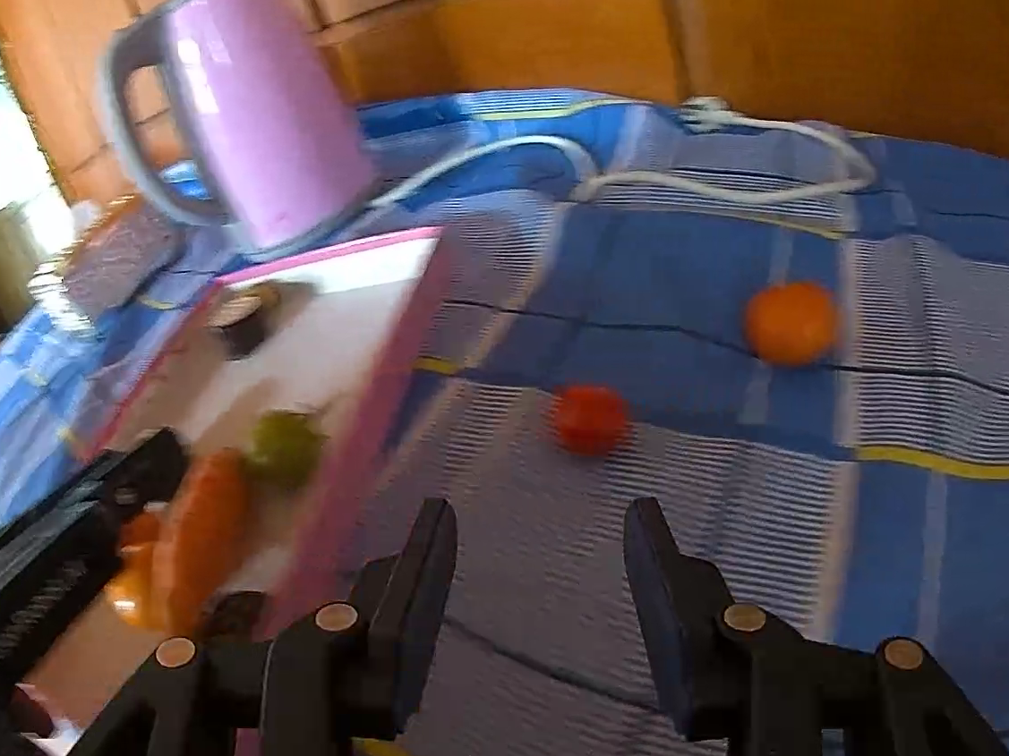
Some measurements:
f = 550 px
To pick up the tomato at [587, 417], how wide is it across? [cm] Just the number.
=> 2.8
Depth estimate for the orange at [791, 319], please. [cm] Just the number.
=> 20.5
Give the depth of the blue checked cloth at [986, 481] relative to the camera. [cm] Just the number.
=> 15.3
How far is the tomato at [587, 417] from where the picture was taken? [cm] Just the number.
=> 19.9
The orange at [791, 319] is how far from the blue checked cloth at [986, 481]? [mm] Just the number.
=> 105
